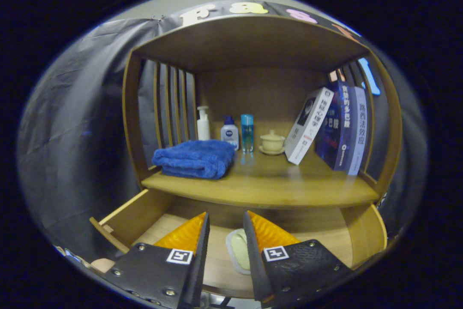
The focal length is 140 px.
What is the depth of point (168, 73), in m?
0.31
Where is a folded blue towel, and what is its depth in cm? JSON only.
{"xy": [194, 159], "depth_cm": 27.6}
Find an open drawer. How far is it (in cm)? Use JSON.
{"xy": [132, 216], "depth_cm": 23.4}
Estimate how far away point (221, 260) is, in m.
0.20
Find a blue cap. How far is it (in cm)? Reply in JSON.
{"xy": [229, 121], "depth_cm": 44.2}
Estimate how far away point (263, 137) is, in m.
0.41
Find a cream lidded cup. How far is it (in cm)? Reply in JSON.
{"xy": [271, 141], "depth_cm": 38.9}
